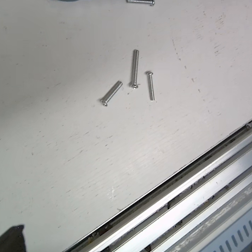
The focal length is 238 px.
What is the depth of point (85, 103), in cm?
27.2
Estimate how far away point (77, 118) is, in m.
0.27
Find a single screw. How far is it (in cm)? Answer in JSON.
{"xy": [140, 0], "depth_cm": 28.8}
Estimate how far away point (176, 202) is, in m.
0.31
